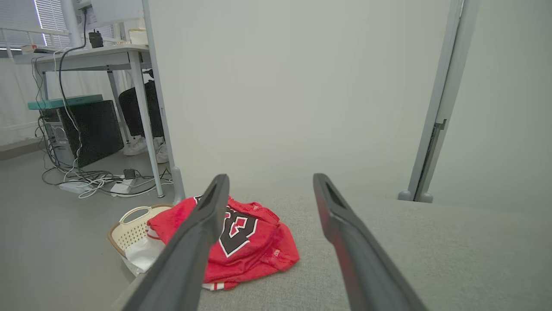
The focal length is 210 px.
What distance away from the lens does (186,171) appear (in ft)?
3.26

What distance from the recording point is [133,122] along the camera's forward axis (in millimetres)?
1496

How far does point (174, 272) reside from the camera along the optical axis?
5.9cm

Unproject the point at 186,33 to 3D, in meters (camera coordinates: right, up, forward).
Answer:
(-0.332, 0.483, 0.762)

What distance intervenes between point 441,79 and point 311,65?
15.99 inches

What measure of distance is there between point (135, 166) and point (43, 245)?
793 mm

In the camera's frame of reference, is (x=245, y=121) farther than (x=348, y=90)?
Yes

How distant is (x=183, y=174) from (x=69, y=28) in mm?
1069

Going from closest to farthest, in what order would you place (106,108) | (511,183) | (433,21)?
1. (433,21)
2. (511,183)
3. (106,108)

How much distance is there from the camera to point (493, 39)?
56.3cm

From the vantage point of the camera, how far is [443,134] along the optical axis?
0.69 meters

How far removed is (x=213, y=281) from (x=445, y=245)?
0.35m

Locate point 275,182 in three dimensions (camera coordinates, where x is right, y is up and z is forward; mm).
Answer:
(-4, -78, 890)

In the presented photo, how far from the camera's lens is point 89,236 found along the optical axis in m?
0.91

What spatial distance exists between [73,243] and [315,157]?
1.09 metres

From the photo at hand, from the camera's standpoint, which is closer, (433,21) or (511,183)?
(433,21)

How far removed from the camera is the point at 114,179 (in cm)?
133.7

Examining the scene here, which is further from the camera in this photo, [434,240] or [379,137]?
[379,137]

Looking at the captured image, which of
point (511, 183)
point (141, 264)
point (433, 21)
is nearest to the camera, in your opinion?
point (141, 264)

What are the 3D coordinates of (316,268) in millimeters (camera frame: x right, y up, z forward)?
(55, -144, 291)

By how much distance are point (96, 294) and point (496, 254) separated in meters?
1.02

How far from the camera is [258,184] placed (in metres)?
0.92

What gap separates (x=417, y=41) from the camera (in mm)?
616
